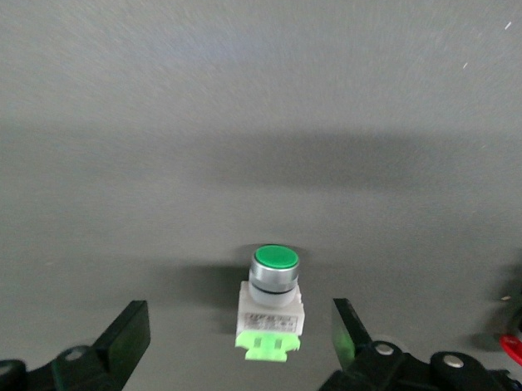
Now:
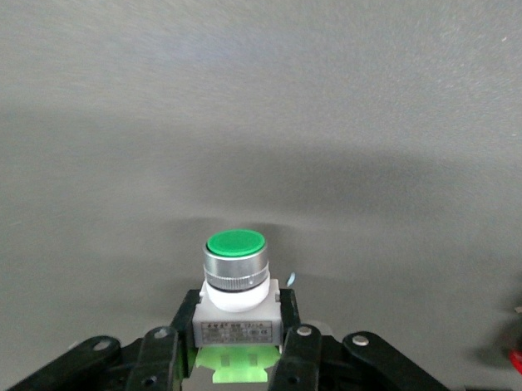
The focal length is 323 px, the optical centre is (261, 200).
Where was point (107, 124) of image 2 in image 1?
[124, 167]
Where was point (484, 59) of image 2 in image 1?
[452, 84]
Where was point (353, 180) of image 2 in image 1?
[344, 198]
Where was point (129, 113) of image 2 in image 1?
[142, 157]
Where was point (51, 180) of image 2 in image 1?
[80, 219]
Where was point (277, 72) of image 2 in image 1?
[268, 111]
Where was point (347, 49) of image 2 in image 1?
[328, 86]
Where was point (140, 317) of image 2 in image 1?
[166, 329]
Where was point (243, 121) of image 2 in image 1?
[242, 155]
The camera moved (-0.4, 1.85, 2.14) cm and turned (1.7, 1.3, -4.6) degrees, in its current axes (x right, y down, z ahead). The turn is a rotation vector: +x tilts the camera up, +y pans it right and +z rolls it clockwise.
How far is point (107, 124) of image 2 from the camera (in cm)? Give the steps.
In image 1: (124, 167)
Lens distortion: small
Without the rotation = (124, 167) rotated by (-1.7, -1.3, 4.6) degrees = (118, 165)
Parallax in y = 165 - 124 = 41 px
Pixels from centre = 165 - 200 = -35 px
Depth = (focal length * move down - pixels from centre * move ahead) / parallax = (323 * 1.85 - (-35) * 2.14) / 41 = (597.55 - (-74.9)) / 41 = 672.45 / 41 = 16.4 cm
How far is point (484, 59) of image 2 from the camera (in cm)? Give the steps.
In image 1: (452, 84)
Lens distortion: small
Without the rotation = (452, 84) rotated by (-1.7, -1.3, 4.6) degrees = (449, 111)
Parallax in y = 111 - 59 = 52 px
Pixels from centre = 111 - 200 = -89 px
Depth = (focal length * move down - pixels from centre * move ahead) / parallax = (323 * 1.85 - (-89) * 2.14) / 52 = (597.55 - (-190.46)) / 52 = 788.01 / 52 = 15.2 cm
